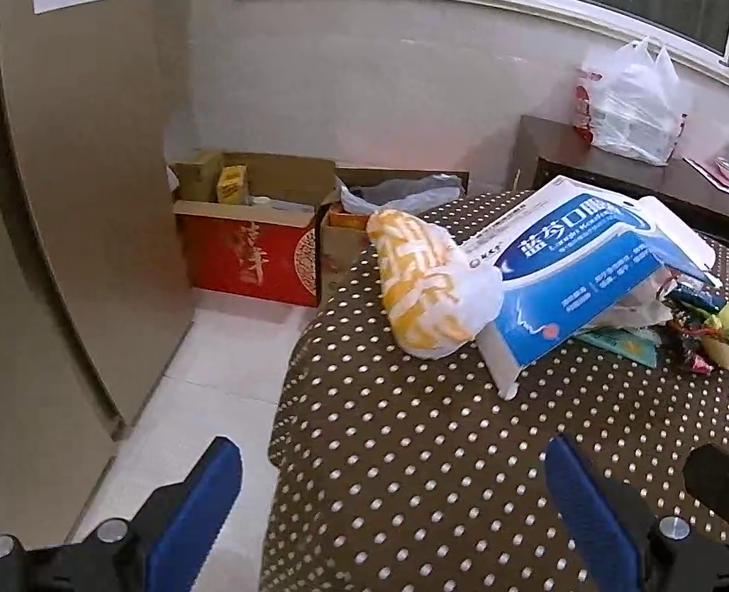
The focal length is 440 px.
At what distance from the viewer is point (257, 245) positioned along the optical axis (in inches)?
49.17

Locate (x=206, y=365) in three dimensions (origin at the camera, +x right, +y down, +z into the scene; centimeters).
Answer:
(-43.7, 18.4, 114.1)

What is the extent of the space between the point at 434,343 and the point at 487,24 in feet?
3.539

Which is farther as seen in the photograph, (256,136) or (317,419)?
(256,136)

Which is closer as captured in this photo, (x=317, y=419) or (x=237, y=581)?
(x=317, y=419)

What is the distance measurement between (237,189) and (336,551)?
1163mm

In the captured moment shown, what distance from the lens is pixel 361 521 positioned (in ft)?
0.557

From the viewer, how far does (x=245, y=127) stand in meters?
1.278

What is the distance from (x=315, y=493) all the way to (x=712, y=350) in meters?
0.275

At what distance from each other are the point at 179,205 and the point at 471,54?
912 mm

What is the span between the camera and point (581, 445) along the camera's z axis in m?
0.198

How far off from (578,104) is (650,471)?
1.076 m

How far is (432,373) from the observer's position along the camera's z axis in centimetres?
23.8

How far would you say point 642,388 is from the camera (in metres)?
0.229

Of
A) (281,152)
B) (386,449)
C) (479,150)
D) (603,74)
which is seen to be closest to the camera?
(386,449)

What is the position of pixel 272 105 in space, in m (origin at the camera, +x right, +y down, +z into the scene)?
(-0.281, -0.574, 1.220)

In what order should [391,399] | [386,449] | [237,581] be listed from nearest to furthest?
[386,449] → [391,399] → [237,581]

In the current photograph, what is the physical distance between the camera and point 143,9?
70.1 centimetres

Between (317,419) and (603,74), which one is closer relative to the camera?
(317,419)

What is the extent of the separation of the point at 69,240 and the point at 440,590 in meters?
0.825

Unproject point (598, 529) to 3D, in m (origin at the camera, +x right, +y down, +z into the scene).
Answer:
(0.048, 0.048, 0.073)

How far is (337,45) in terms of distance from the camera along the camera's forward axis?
1075mm

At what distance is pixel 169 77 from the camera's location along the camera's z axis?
1.202 meters
